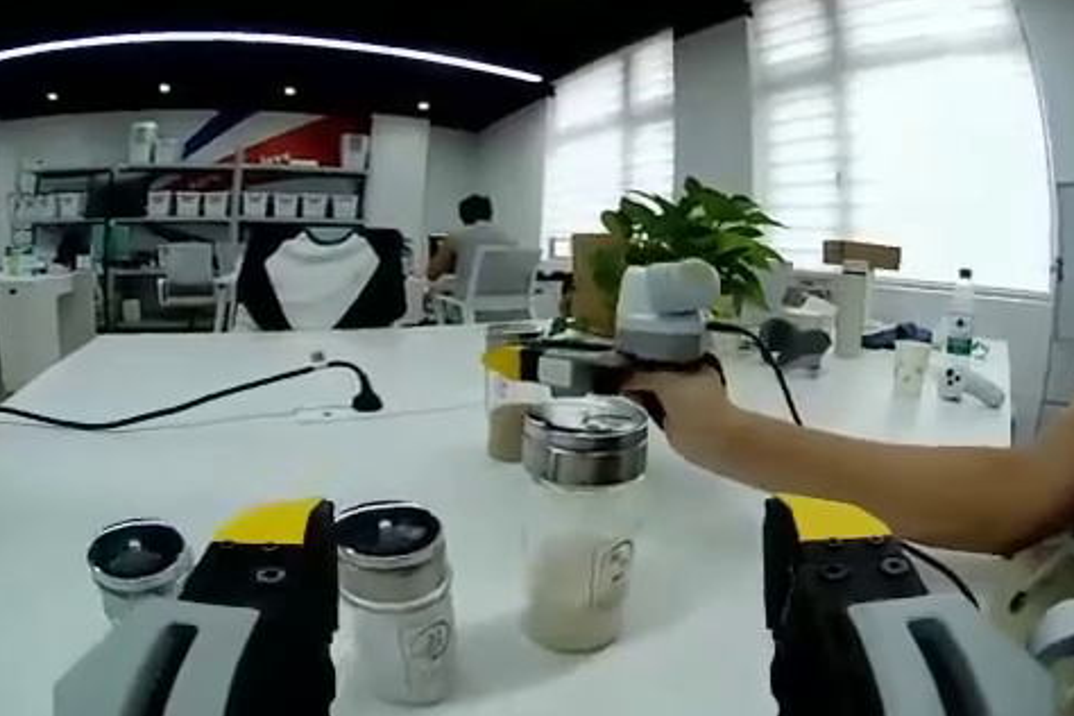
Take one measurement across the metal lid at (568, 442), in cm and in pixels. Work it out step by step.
True size ~ 5.0 cm
Opposite edges: (524, 442), (646, 442)
Size in the image = 646 - 524 = 122 px
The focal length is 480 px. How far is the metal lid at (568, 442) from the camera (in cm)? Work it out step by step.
Depth = focal length * true size / size in the image = 480 * 5.0 / 122 = 19.7 cm
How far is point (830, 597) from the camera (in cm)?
6.5
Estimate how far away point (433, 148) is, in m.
5.354
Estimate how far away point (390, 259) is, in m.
1.188
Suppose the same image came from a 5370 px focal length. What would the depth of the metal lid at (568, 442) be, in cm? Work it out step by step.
Depth = focal length * true size / size in the image = 5370 * 5.0 / 122 = 220.1 cm
